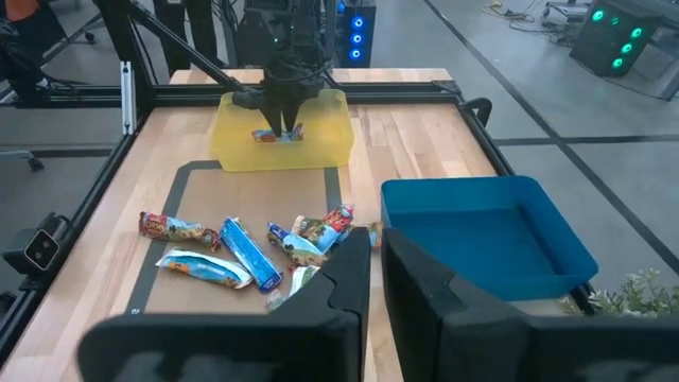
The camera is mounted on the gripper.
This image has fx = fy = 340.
The gripper, to aim squarely at the loose bars seen at (255,249), must move in the image down.
The side offset from the fingertips to the loose bars seen at (255,249) works out to 13 cm to the left.
